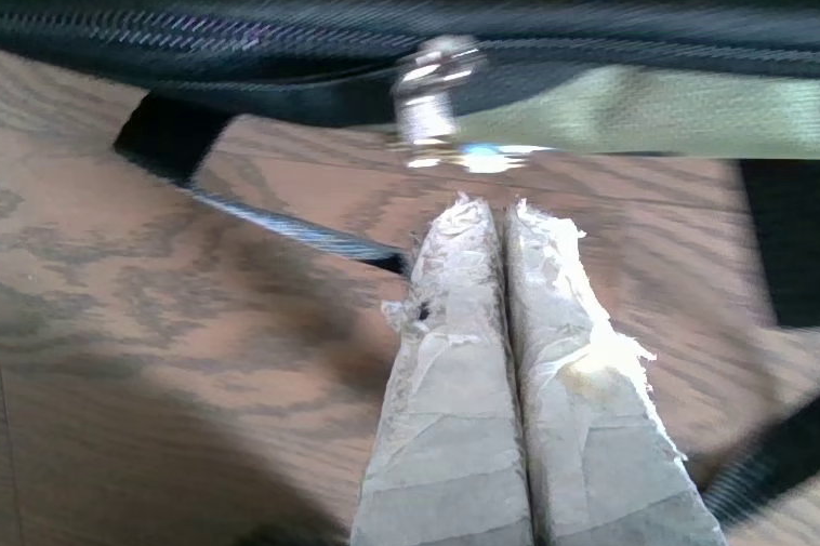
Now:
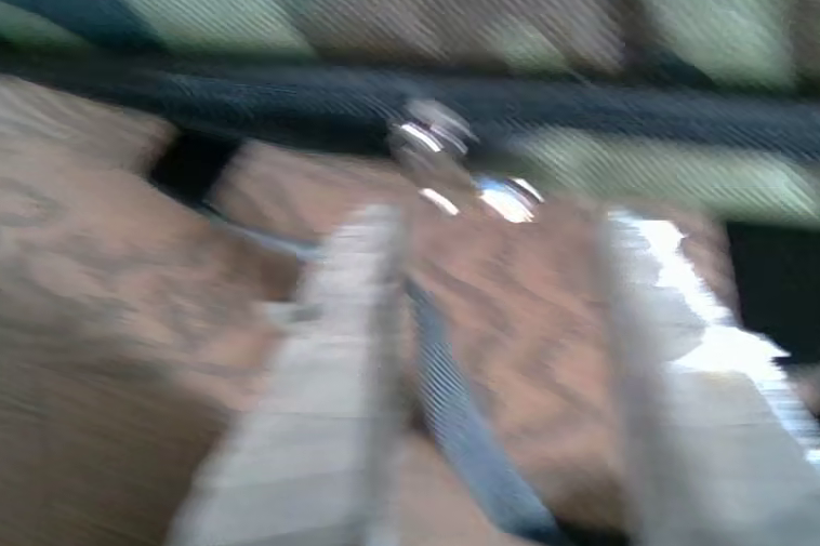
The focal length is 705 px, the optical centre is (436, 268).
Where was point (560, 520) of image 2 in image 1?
hidden
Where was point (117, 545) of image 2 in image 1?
out of view
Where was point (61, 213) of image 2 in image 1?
[19, 206]
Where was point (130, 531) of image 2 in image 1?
[104, 538]
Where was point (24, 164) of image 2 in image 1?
out of view
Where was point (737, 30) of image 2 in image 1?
out of view
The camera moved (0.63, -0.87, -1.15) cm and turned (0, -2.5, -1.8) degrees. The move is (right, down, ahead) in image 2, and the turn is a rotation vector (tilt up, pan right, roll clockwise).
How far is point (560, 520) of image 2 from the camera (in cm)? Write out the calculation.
In image 1: hidden, so can't triangulate
Estimated depth ≈ 31.3 cm
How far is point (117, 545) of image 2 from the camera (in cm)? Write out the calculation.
In image 1: out of view, so can't triangulate
Estimated depth ≈ 42.2 cm
